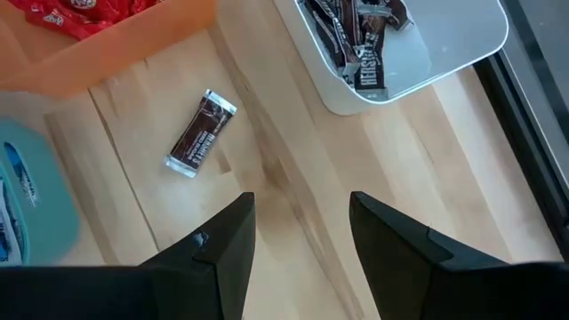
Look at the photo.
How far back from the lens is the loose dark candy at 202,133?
25.1 cm
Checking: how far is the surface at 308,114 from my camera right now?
27.5 cm
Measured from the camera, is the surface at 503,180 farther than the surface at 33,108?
yep
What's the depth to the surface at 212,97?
25.7 cm
